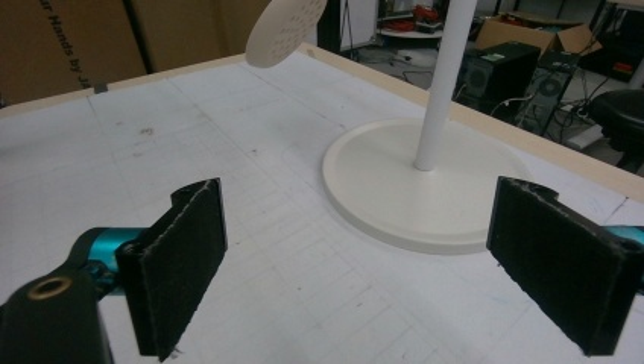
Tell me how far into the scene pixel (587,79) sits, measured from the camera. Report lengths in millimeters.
2310 mm
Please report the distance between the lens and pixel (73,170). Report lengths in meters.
0.361 m
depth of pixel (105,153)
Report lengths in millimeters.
387 mm
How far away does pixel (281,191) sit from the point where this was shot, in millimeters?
327 mm
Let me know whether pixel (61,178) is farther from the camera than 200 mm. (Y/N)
Y
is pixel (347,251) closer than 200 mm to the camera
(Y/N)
N
